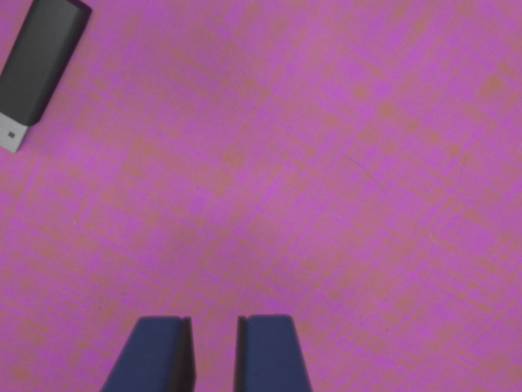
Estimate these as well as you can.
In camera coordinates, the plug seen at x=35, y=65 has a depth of 14.2 centimetres.
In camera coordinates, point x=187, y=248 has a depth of 18.1 centimetres.
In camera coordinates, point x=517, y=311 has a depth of 19.2 centimetres.
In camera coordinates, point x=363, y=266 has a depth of 18.4 centimetres.
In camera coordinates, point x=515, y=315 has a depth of 19.3 centimetres.
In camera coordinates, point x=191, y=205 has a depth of 17.3 centimetres.
